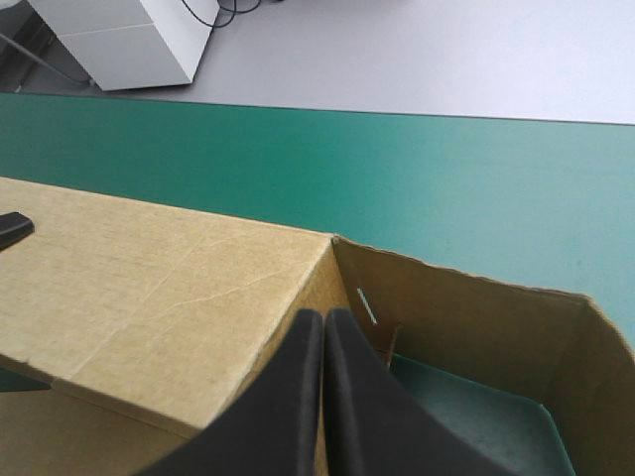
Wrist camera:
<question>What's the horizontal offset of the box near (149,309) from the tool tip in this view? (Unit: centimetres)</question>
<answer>6.9 centimetres left</answer>
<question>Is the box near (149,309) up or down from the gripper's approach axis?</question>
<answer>down</answer>
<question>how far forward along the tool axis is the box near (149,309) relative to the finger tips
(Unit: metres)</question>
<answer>0.069 metres</answer>
